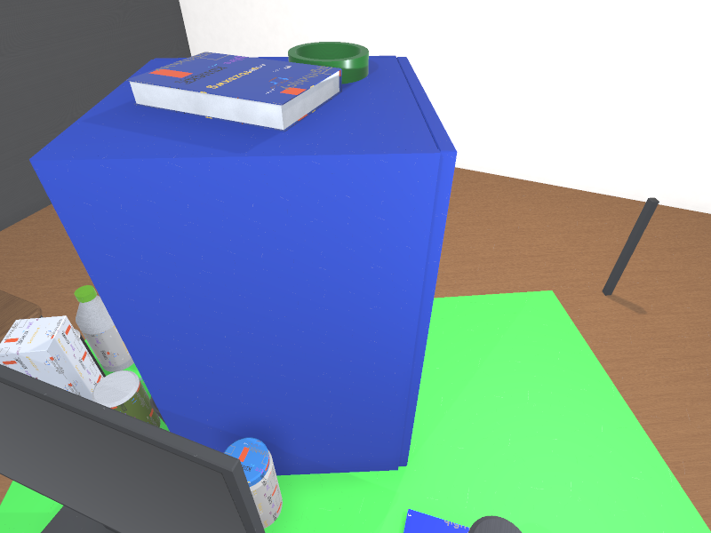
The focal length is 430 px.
What's the distance to pixel column 156, row 507 from the camera position, in centimetres? 37.4 centimetres
i need the depth for the book at pixel column 239, row 89
Use centimetres. 38.7 centimetres
Camera distance of pixel column 275, row 514, in centimetres? 60.3 centimetres
Does the camera see the bottle at pixel column 100, row 330 from a shorter distance than pixel column 474, row 242? (Y/N) Y
Compare the depth of pixel column 73, row 263 and pixel column 77, row 496. Which is farther? Pixel column 73, row 263
